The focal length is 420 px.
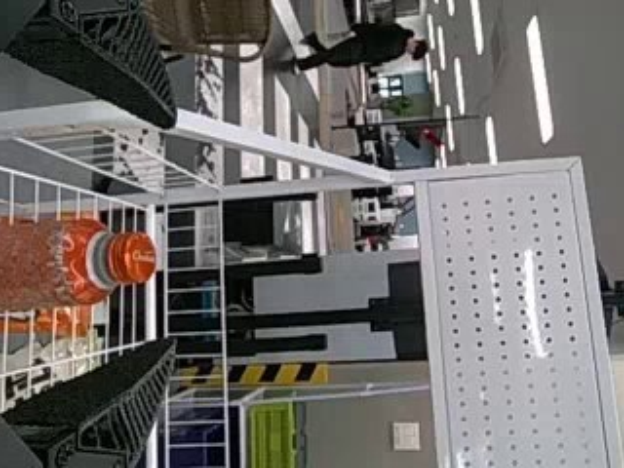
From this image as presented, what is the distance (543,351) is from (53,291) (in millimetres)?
464

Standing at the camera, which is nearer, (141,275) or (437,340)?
(141,275)

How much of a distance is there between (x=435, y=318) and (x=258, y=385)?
183.9 cm

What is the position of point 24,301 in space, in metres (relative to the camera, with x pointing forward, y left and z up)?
(0.317, 0.206, -0.048)

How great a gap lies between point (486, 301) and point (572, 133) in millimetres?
3604

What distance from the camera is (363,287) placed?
6.748 ft

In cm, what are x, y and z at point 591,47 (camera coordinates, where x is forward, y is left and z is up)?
(306.2, -215.1, 143.5)

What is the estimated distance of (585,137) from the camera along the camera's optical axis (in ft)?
10.210

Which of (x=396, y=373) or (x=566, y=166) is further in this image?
(x=396, y=373)

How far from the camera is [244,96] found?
3.606 m

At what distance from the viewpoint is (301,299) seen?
209.9 centimetres

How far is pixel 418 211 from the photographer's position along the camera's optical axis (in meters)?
0.489

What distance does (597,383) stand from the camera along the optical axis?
0.433 m

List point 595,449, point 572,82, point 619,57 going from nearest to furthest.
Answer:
point 595,449 → point 619,57 → point 572,82

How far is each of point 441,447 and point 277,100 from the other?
4471 mm

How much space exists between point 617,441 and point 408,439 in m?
1.740

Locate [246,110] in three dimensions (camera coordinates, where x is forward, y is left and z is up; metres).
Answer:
(3.618, 0.546, 1.049)

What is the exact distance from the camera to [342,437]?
205.7cm

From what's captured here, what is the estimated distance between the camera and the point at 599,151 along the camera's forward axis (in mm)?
2927

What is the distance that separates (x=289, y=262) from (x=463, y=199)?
60.3 centimetres

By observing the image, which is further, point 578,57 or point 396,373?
point 578,57

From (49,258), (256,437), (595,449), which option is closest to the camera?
(49,258)

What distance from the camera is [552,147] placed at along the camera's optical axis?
12.052 feet
